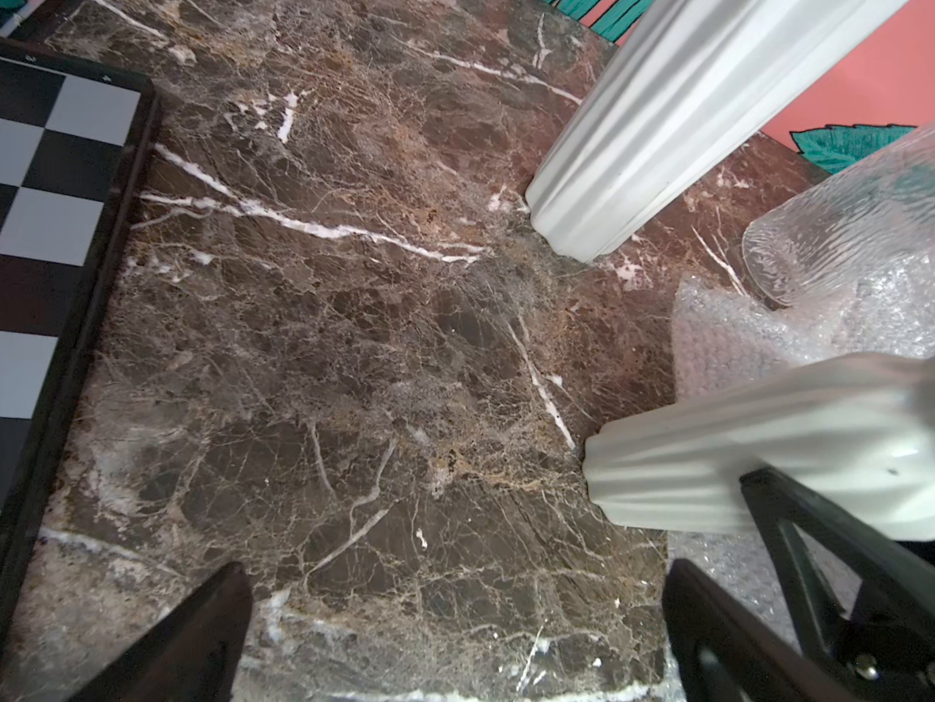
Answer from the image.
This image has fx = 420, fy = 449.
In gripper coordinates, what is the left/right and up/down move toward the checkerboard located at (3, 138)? 20.7 cm left and 7.9 cm up
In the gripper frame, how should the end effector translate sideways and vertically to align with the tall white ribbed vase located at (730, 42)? 11.4 cm right and 11.3 cm up
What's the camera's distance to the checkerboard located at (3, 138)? ~19.3 cm
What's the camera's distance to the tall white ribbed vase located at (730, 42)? ~17.4 cm
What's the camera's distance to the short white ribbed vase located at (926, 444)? ~11.9 cm
